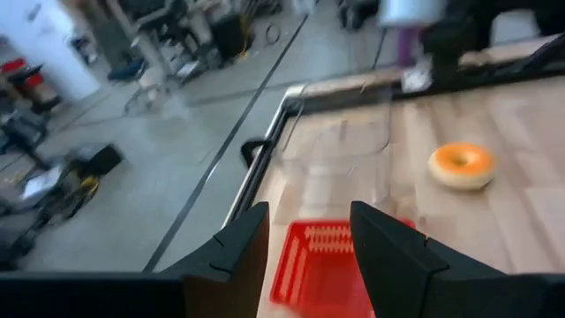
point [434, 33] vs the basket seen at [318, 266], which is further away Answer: Point [434, 33]
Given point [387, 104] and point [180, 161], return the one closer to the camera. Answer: Point [387, 104]
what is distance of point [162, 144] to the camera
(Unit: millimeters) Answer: 2862mm
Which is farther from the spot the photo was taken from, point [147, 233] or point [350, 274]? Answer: Point [147, 233]
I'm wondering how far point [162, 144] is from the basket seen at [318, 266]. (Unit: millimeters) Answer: 2810mm
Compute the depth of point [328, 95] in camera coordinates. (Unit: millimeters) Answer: 686mm
